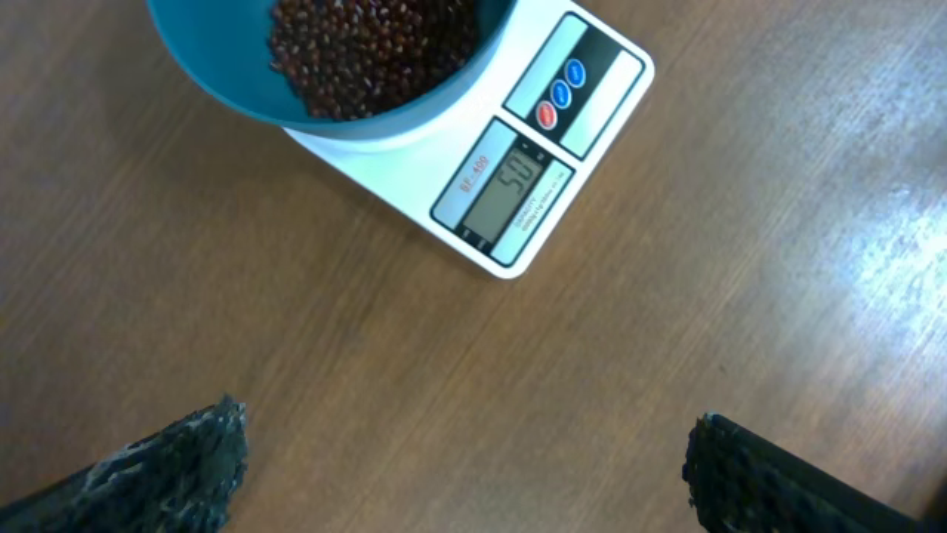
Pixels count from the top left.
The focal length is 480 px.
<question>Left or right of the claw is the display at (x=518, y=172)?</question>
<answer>Right.</answer>
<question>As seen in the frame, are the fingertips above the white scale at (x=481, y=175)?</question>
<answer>No.</answer>
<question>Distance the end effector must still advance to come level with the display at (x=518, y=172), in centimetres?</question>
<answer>19.5 cm.</answer>
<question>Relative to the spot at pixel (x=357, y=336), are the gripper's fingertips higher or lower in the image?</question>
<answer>Lower.</answer>
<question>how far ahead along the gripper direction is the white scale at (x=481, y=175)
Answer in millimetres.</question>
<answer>194 mm.</answer>
